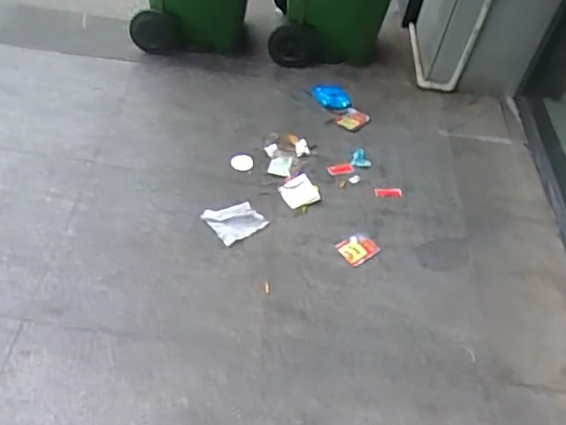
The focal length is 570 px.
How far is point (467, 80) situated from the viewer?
7.239ft

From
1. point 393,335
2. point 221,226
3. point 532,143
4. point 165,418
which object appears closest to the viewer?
point 165,418

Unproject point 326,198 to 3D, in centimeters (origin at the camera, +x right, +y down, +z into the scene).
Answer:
(12.9, -4.3, 169.9)

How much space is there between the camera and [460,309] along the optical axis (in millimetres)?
1514

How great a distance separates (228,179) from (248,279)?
0.369 metres

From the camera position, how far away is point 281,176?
1.754 meters

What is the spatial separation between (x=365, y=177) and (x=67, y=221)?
886 millimetres

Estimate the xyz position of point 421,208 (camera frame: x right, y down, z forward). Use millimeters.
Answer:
(414, -13, 1720)

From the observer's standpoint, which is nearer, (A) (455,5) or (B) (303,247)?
(B) (303,247)

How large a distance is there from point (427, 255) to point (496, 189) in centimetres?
36.2

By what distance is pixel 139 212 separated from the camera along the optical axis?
5.238 feet

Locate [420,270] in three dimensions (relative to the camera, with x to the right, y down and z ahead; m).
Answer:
(0.380, 0.160, 1.590)

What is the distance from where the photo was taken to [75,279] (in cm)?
139.4

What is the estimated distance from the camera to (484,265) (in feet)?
5.267

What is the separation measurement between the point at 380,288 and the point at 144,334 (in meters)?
0.626

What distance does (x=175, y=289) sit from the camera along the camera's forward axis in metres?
1.426

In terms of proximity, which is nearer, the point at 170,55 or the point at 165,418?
the point at 165,418

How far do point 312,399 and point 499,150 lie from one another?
44.71 inches

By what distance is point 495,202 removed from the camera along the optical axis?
5.762ft

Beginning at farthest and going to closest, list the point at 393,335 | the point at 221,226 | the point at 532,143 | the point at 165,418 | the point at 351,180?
the point at 532,143
the point at 351,180
the point at 221,226
the point at 393,335
the point at 165,418

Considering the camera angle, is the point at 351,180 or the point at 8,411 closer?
the point at 8,411

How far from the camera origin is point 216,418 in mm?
1237

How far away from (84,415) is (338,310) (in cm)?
64.4
